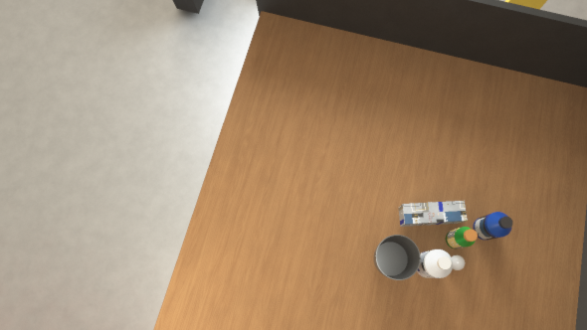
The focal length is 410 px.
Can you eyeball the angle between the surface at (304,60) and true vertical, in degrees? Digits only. 90
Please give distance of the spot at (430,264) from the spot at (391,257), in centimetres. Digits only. 13.8
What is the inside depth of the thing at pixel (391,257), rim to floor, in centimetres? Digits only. 9.7
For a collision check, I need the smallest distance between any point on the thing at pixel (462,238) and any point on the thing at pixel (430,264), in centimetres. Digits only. 4.5
